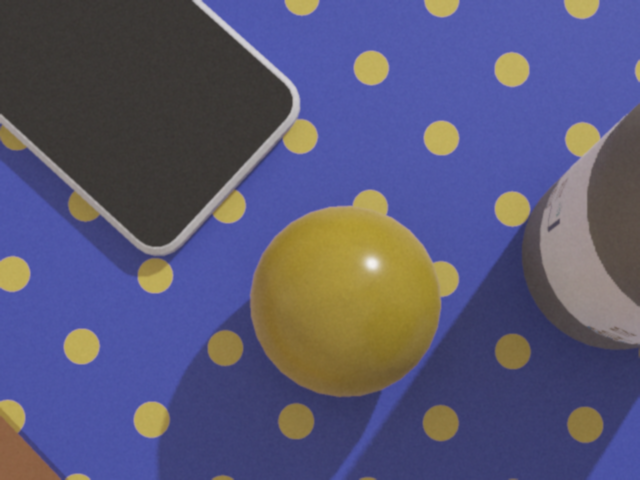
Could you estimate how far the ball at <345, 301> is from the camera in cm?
41.2

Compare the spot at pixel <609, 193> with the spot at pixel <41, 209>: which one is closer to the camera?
spot at pixel <609, 193>

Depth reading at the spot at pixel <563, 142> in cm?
47.5

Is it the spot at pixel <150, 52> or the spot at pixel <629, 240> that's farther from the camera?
spot at pixel <150, 52>

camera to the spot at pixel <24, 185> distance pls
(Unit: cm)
47.3

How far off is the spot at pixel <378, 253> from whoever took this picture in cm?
41.8

